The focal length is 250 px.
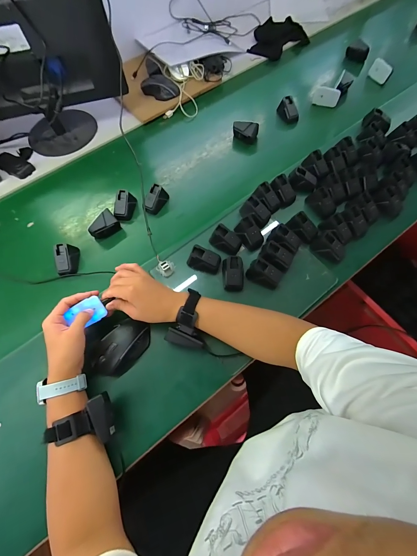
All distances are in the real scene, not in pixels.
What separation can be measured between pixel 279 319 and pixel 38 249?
556 mm

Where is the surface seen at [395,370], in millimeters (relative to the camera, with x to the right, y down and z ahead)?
(215, 107, 284)

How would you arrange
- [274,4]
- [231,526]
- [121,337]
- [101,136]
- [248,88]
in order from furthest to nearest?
[274,4]
[248,88]
[101,136]
[121,337]
[231,526]

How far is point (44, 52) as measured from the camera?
549 mm

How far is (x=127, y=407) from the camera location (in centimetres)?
45.2

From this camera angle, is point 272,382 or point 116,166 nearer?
point 272,382

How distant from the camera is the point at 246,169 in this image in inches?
25.88

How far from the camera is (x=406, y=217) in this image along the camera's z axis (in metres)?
0.587

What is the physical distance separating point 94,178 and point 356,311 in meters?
0.825

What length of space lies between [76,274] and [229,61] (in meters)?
0.833

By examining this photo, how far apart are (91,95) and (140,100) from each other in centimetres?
15.4

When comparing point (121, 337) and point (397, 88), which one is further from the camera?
point (397, 88)

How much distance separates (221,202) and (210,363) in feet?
1.222

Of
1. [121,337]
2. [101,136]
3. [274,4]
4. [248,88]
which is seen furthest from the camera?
[274,4]

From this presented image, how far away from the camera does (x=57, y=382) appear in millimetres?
398

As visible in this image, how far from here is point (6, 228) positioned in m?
0.597

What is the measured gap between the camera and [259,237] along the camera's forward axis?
53.6 cm

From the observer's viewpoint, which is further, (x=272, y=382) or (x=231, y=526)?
(x=272, y=382)

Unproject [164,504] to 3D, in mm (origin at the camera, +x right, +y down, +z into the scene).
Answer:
(-100, 511, 559)

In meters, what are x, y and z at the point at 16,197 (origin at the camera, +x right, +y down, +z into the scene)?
(-0.494, -0.207, 0.636)

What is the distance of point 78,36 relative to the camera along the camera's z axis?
54.1 cm

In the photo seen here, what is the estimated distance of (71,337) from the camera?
1.337 feet

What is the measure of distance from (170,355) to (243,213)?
343 mm
